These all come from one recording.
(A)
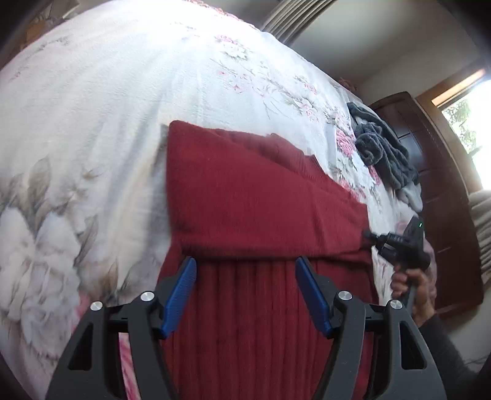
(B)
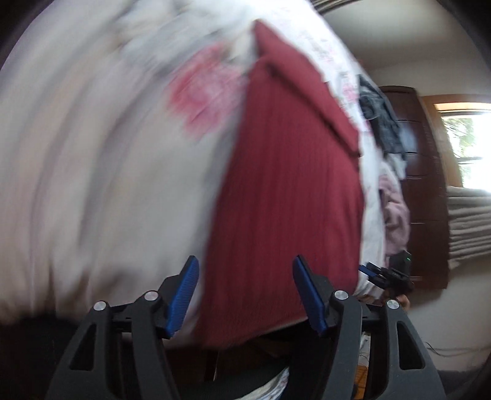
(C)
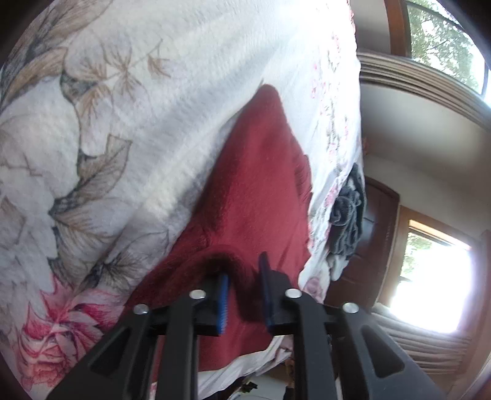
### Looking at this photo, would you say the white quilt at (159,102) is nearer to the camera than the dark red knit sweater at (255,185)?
yes

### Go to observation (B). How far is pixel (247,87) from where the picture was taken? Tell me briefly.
Close to 19.3 cm.

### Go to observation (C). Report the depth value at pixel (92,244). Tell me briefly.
Looks like 6.7 cm.

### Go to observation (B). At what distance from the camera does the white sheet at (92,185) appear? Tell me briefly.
About 9.2 cm from the camera.

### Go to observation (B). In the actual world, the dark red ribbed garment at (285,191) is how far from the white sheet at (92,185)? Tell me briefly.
Best guess: 19.4 cm.

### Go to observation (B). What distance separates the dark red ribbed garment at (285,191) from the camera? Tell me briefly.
21.9 cm or so.

